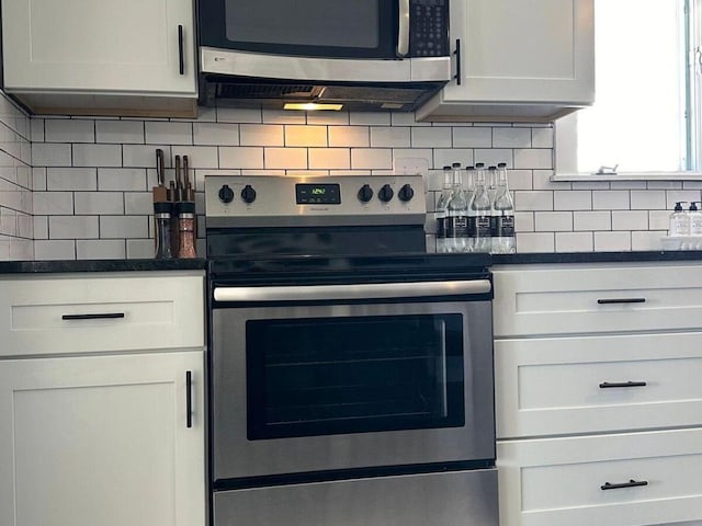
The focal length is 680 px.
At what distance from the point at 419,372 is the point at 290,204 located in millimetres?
732

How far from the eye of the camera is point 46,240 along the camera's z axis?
224 centimetres

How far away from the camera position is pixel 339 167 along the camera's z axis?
2436mm

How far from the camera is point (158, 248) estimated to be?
2.16 m

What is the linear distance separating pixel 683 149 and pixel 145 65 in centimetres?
214

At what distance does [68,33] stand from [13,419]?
1.08 metres

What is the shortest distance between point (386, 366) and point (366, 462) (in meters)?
0.26

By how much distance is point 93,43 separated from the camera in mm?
1959

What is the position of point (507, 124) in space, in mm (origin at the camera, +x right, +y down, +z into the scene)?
(584, -518, 2535)

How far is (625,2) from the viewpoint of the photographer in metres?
2.75

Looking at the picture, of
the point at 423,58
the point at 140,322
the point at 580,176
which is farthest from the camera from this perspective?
the point at 580,176

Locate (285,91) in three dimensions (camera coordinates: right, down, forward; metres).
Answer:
(-0.21, -0.55, 2.19)

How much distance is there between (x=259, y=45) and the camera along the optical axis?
2.03 m

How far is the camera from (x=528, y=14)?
221 cm

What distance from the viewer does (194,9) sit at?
201cm

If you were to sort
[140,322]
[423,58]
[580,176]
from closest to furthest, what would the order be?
1. [140,322]
2. [423,58]
3. [580,176]

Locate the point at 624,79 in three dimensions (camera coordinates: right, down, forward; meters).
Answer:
(1.11, -0.74, 2.75)

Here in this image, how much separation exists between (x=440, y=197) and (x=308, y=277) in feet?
2.73

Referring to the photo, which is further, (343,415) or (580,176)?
(580,176)

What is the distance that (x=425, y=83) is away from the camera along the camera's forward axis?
215cm

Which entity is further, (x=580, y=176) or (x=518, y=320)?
(x=580, y=176)

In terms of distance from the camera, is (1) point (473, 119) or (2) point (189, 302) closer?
(2) point (189, 302)

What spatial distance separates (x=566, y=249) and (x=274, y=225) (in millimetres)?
1114
